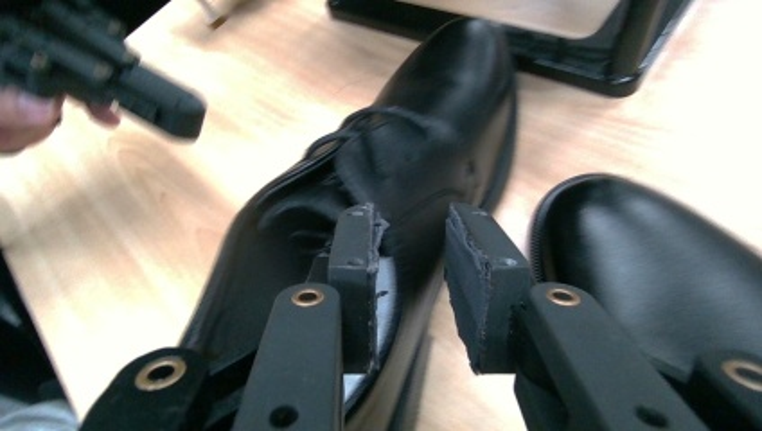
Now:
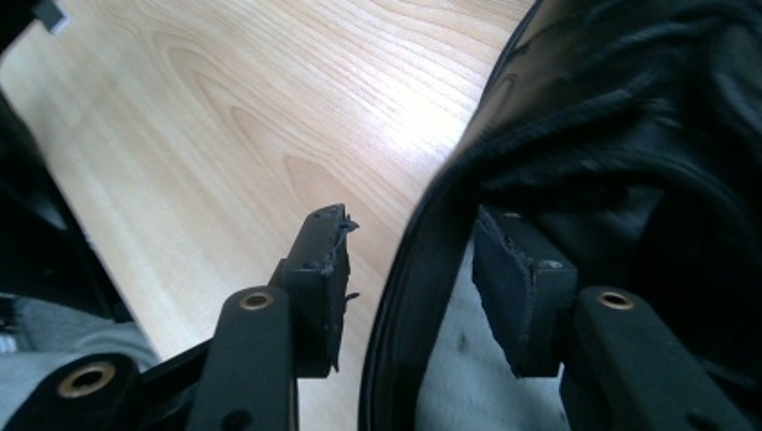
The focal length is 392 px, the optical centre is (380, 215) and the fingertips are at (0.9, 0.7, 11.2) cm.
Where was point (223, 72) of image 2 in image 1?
[157, 166]
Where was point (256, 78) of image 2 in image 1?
[182, 169]
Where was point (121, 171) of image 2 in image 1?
[65, 248]
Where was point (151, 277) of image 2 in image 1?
[78, 333]
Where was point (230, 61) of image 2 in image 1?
[164, 157]
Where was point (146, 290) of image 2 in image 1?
[72, 345]
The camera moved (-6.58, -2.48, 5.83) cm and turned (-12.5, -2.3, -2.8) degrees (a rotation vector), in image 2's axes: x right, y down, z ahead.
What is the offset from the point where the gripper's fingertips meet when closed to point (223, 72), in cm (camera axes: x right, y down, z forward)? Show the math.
Match in image 1: (157, 166)
Lens distortion: small
Without the rotation = (157, 166) rotated by (12.5, 2.3, 2.8) degrees = (171, 66)
Disparity in x = 171 - 223 = -52 px
Pixels from centre = 171 - 380 = -209 px
Depth = (focal length · move right - pixels from centre · move ahead) / disparity = (392 · (-6.58) - (-209) · 5.83) / (-52) = (-2579.36 - (-1218.47)) / (-52) = -1360.89 / (-52) = 26.2 cm
Right of the camera = (x - centre x) · depth / focal length = (223 - 380) · 26.2 / 392 = -10.5 cm
Down from the camera = (y - centre y) · depth / focal length = (72 - 215) · 26.2 / 392 = -9.6 cm
From the fingertips = (right, down, depth) - fingertips = (-10.5, -9.6, 26.2) - (0.9, 0.7, 11.2) = (-11.4, -10.3, 15.0) cm
Between the fingers? no
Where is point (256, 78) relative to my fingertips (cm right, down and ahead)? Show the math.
Match in image 1: (182, 169)
Lens distortion: small
Without the rotation = (182, 169) rotated by (12.5, 2.3, 2.8) degrees = (196, 71)
Disparity in x = 196 - 256 = -60 px
Pixels from centre = 196 - 380 = -184 px
Depth = (focal length · move right - pixels from centre · move ahead) / disparity = (392 · (-6.58) - (-184) · 5.83) / (-60) = (-2579.36 - (-1072.72)) / (-60) = -1506.64 / (-60) = 25.1 cm
Right of the camera = (x - centre x) · depth / focal length = (256 - 380) · 25.1 / 392 = -7.9 cm
Down from the camera = (y - centre y) · depth / focal length = (78 - 215) · 25.1 / 392 = -8.8 cm
From the fingertips = (right, down, depth) - fingertips = (-7.9, -8.8, 25.1) - (0.9, 0.7, 11.2) = (-8.8, -9.5, 13.9) cm
Between the fingers? no
